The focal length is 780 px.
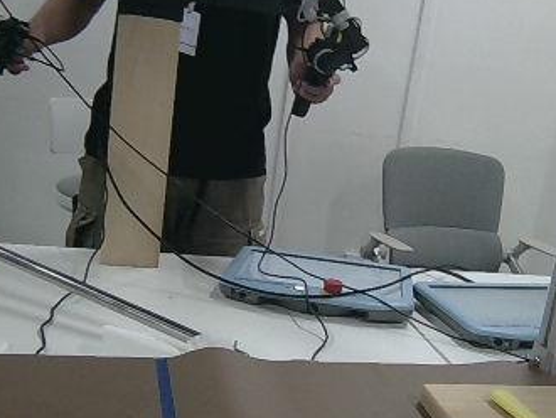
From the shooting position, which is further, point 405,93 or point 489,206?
point 405,93

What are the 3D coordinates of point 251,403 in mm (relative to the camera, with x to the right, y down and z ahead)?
(-21, 155, 620)

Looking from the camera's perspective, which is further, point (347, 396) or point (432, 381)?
point (432, 381)

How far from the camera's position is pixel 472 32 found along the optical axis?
2.71 m

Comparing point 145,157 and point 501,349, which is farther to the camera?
point 145,157

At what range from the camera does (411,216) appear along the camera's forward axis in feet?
7.76

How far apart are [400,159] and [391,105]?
0.43 metres

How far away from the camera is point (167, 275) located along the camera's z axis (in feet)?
4.15

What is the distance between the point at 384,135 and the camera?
272.6cm

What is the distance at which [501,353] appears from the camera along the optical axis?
1.08 m

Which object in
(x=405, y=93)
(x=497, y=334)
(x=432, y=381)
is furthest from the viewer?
(x=405, y=93)

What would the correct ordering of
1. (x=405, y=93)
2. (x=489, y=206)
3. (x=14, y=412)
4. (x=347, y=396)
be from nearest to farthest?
(x=14, y=412) → (x=347, y=396) → (x=489, y=206) → (x=405, y=93)

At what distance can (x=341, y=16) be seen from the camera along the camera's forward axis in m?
1.29

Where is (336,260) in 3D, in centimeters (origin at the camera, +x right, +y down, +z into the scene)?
(10.0, 8.8, 133.8)

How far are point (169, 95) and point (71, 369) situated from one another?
2.213 feet

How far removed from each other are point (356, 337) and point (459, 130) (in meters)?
1.83

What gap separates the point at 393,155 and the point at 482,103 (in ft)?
2.00

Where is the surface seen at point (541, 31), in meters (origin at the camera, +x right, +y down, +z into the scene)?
(0.924, -0.622, 2.753)

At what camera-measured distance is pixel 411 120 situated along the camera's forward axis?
2730 millimetres

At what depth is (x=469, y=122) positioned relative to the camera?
2773mm

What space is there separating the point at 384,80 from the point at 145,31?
1582 mm

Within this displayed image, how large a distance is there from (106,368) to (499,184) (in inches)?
78.55

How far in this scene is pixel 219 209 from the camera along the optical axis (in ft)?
5.46
